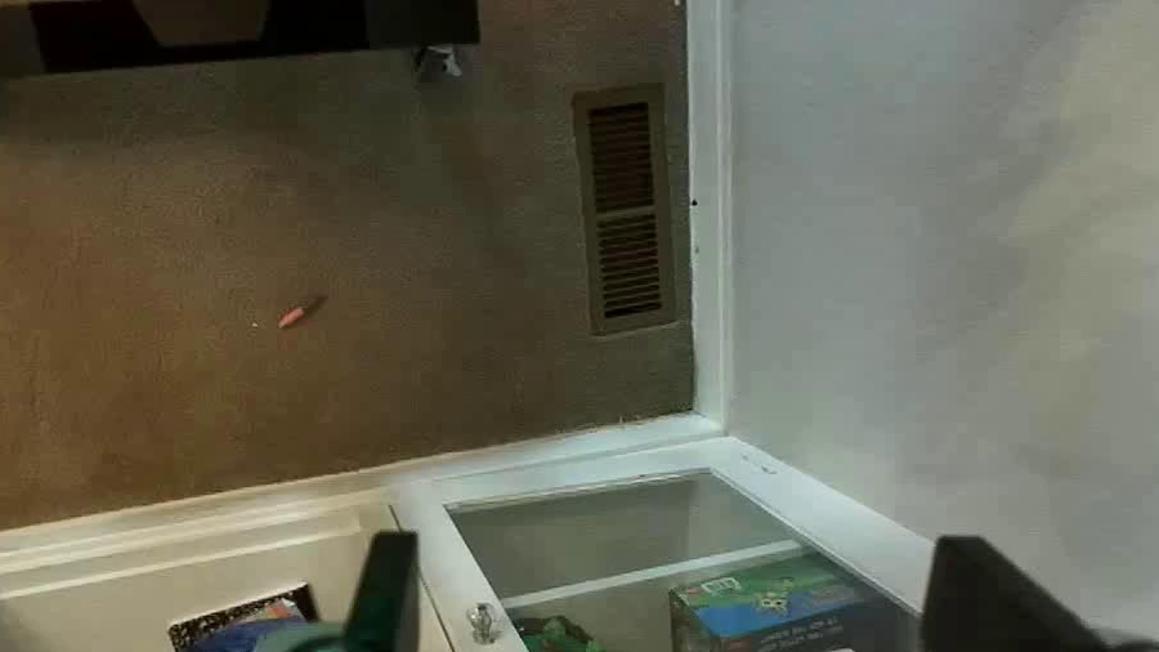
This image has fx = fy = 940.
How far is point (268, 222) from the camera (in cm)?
121.9
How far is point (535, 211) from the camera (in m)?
1.318
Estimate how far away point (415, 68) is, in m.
1.210
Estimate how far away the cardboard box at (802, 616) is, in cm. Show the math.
Actual span ≈ 22.6 cm
Opposite edges: (673, 644), (885, 599)
Apparent span = sqrt((885 - 673)^2 + (644 - 599)^2) = 217 px
Distance from the camera = focal length * actual span / apparent span = 940 * 22.6 / 217 = 97.9 cm
